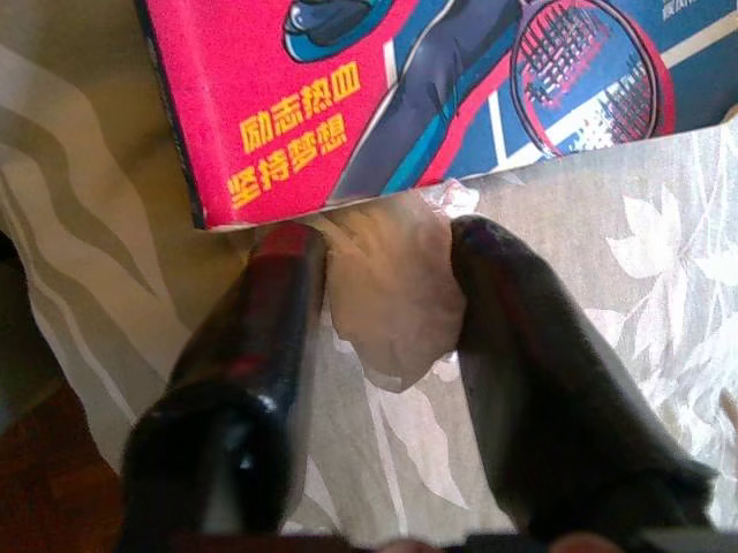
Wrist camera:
Which of these is closer to the viewer: the spot at [65, 487] or the spot at [354, 180]?
The spot at [354, 180].
How far away from the viewer does the spot at [411, 59] sit?
96 mm.
What's the distance to the spot at [439, 125] from the camera position?
103 mm.
Tell me how far it is between the crumpled wrapper at [392, 289] and the spot at [354, 180].
24 mm.
Give the depth of the crumpled wrapper at [392, 289] relative to the camera.
96 mm.
What's the distance between the spot at [411, 59] and the spot at [356, 283]?
48 mm.
Camera-wise, the spot at [168, 112] or the spot at [466, 154], which is closer?
The spot at [168, 112].
distance camera the spot at [356, 283]
97 mm.
